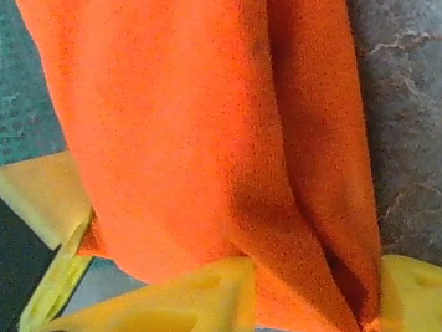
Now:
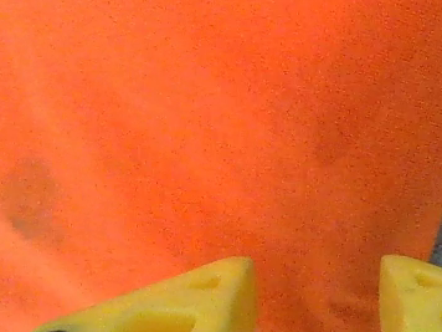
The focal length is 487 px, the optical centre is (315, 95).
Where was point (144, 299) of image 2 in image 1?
on the gripper
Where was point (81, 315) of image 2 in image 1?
on the gripper
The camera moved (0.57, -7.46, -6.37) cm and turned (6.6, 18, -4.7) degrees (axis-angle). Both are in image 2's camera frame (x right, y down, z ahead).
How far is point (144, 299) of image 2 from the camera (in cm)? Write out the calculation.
Same point in image 1: it moves with the camera, so can't triangulate
Depth by eye ~ 7.2 cm
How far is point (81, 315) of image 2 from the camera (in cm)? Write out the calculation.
Same point in image 1: it moves with the camera, so can't triangulate
Depth by eye ~ 6.8 cm
